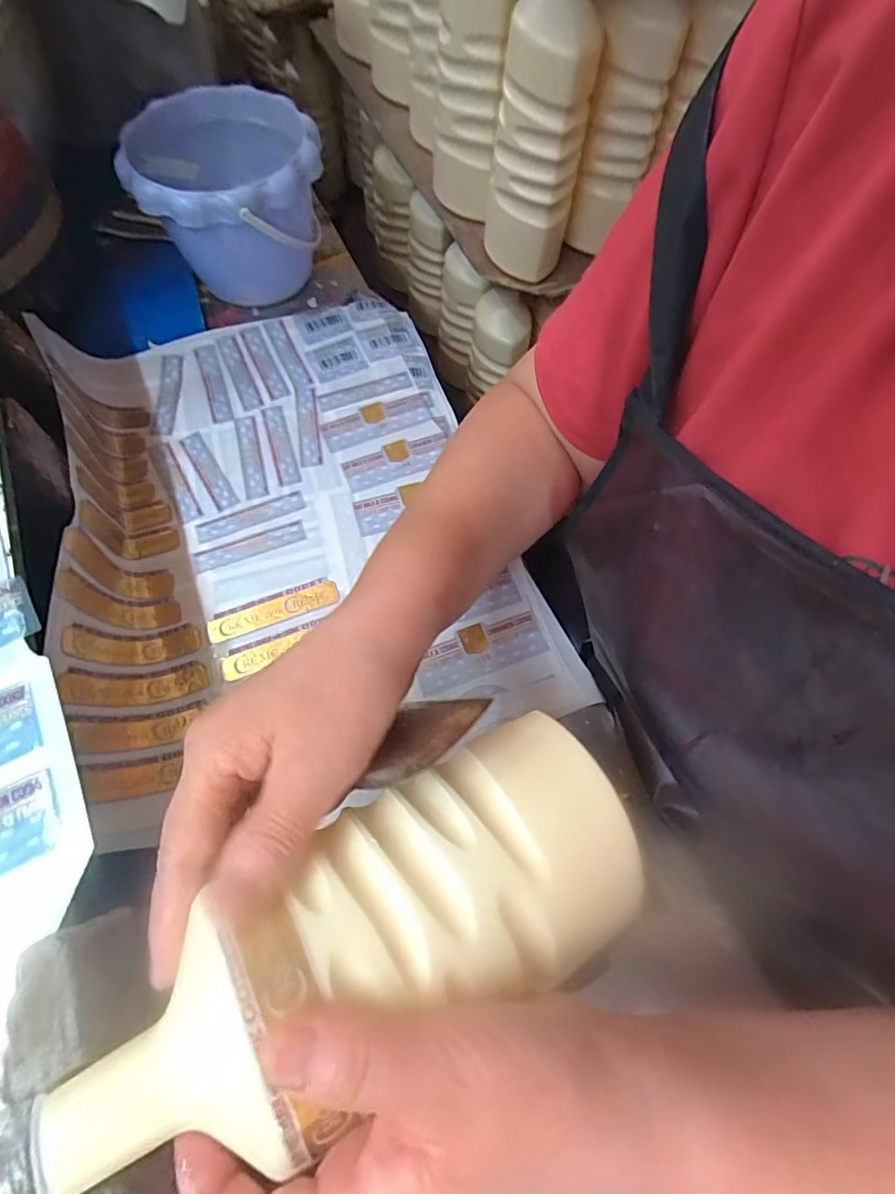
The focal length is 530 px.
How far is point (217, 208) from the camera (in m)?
0.413
